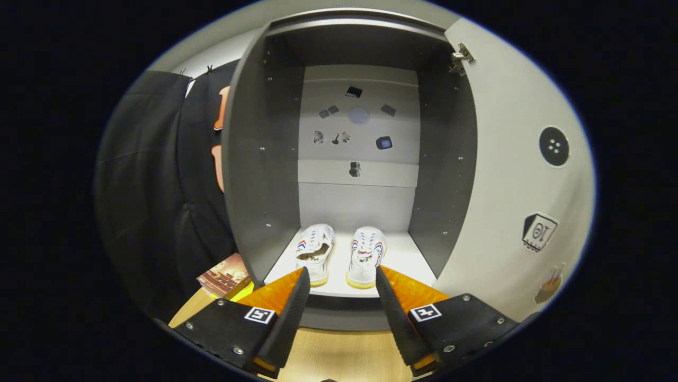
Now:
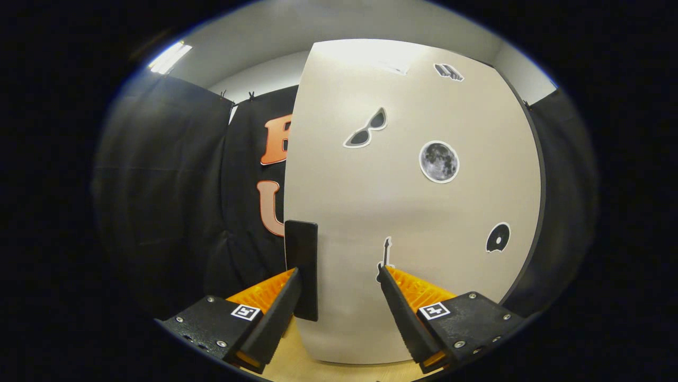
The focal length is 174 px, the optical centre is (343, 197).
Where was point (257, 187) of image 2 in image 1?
[211, 152]
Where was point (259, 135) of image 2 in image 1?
[213, 104]
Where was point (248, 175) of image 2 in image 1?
[203, 144]
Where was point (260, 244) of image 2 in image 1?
[221, 212]
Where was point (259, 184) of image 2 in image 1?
[214, 150]
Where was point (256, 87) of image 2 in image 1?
[214, 61]
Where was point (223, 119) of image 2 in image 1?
[180, 94]
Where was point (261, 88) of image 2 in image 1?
[218, 61]
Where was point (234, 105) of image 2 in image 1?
[192, 80]
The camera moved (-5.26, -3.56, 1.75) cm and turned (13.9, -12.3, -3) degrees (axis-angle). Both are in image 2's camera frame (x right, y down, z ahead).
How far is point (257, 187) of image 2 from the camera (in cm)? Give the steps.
Match in image 1: (211, 152)
Lens distortion: too large to triangulate
Depth by eye ≈ 75.5 cm
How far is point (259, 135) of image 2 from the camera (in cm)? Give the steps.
Match in image 1: (213, 104)
Lens distortion: too large to triangulate
Depth by eye ≈ 77.7 cm
